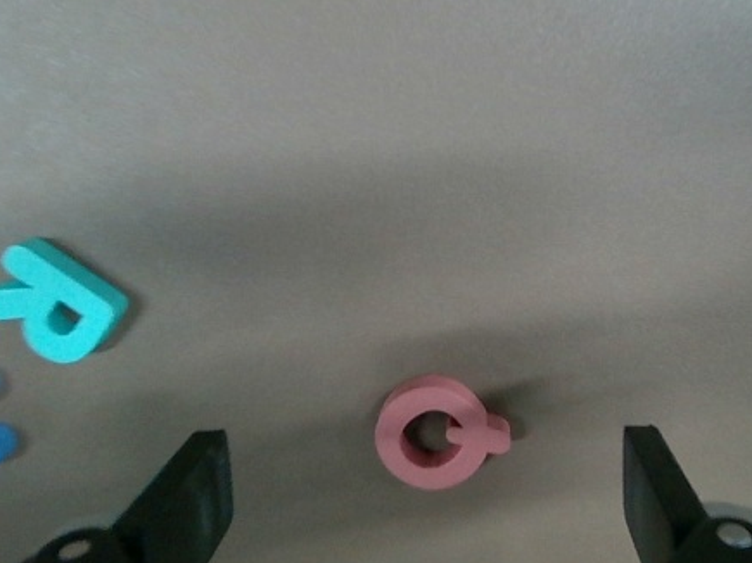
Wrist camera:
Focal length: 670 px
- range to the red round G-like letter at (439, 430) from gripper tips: 39 millimeters
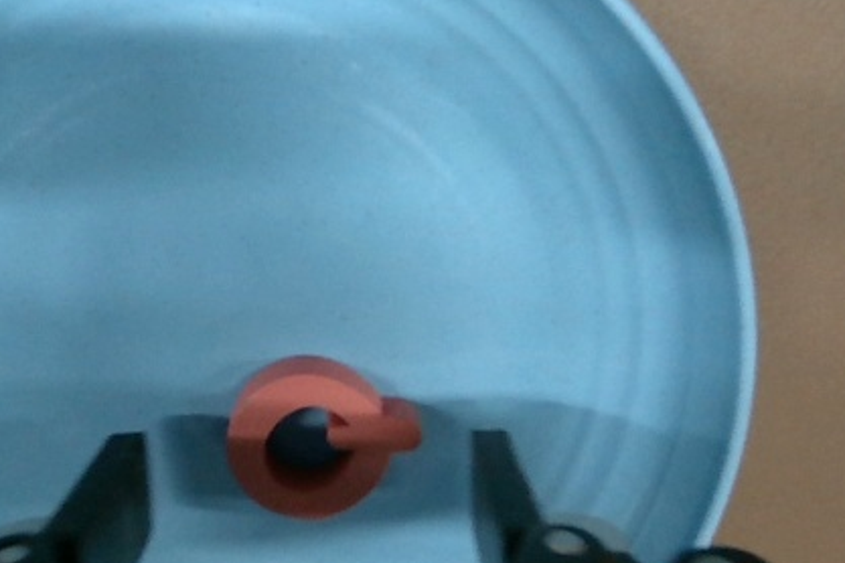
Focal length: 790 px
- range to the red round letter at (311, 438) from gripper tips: 8 millimeters
